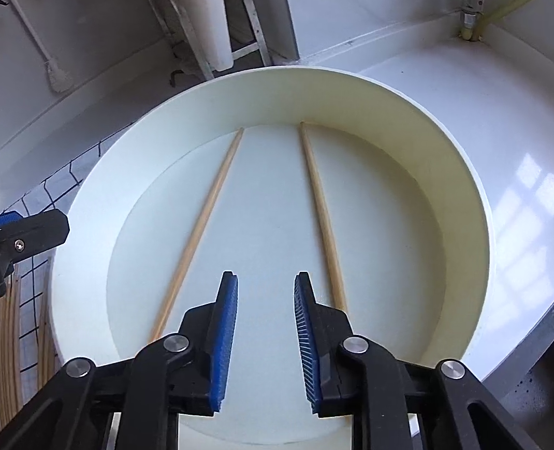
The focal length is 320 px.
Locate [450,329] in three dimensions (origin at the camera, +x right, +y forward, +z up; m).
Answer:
(0.098, 0.155, -0.060)

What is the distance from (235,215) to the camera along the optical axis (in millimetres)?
248

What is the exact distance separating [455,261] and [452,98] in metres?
0.23

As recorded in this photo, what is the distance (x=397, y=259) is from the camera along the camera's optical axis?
0.670ft

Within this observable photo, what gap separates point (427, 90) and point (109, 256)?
1.234 feet

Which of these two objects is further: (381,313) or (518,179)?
(518,179)

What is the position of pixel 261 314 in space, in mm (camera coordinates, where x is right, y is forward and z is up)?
(-10, 204, -59)

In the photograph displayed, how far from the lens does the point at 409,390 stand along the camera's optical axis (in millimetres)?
67

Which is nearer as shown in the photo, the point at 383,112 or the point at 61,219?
the point at 61,219

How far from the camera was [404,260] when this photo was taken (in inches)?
7.99

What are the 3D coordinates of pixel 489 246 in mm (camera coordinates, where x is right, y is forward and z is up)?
(109, 137, -12)

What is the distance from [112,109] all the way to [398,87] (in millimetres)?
417

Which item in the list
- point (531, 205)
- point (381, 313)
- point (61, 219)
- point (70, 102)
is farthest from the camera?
point (70, 102)

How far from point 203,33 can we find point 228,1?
0.268ft

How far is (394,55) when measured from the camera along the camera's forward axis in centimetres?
35.4

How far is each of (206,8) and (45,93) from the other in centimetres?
38.0

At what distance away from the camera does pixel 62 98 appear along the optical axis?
424mm

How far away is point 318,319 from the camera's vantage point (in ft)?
0.30

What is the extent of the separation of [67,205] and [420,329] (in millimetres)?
392

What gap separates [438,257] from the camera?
19.8cm

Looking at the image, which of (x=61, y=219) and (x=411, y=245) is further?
(x=411, y=245)

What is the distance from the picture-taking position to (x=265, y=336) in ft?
0.64

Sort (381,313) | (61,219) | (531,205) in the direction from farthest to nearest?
(531,205)
(381,313)
(61,219)
